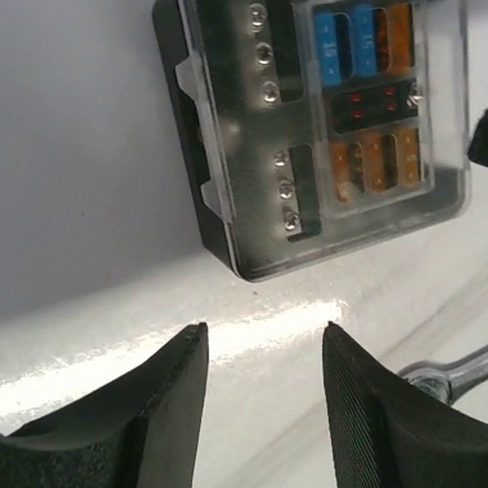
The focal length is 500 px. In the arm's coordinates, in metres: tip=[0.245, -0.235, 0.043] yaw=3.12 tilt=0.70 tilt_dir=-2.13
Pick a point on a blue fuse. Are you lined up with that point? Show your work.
Blue fuse: pixel (365, 56)
Going straight down, the gripper lands at: (207, 292)
Gap right in the picture ≈ 0.039 m
Gap up in the picture ≈ 0.078 m
Picture right, in the arm's axes = (cos(yaw), sin(yaw)) = (cos(3.12), sin(3.12)) = (-1.000, 0.022)
Picture up, in the arm's axes = (-sin(yaw), cos(yaw)) = (-0.022, -1.000)
Move = gap right * picture right + gap up * picture up = 0.039 * (-1.000, 0.022) + 0.078 * (-0.022, -1.000) = (-0.041, -0.077) m
Target = tip + move = (0.245, -0.235) + (-0.041, -0.077) = (0.204, -0.312) m
Length of the move = sqrt((-0.041)^2 + (-0.077)^2) = 0.087 m
Lined up (within 0.02 m)? 0.087 >= 0.02, so no
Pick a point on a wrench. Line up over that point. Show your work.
Wrench: pixel (445, 381)
Going straight down, the gripper lands at: (207, 292)
Gap right in the picture ≈ 0.113 m
Gap up in the picture ≈ -0.060 m
Picture right, in the arm's axes = (cos(yaw), sin(yaw)) = (cos(3.12), sin(3.12)) = (-1.000, 0.022)
Picture up, in the arm's axes = (-sin(yaw), cos(yaw)) = (-0.022, -1.000)
Move = gap right * picture right + gap up * picture up = 0.113 * (-1.000, 0.022) + (-0.060) * (-0.022, -1.000) = (-0.112, 0.062) m
Target = tip + move = (0.245, -0.235) + (-0.112, 0.062) = (0.133, -0.173) m
Length of the move = sqrt((-0.112)^2 + 0.062^2) = 0.128 m
Lined up to begin with (within 0.02 m)? 0.128 >= 0.02, so no
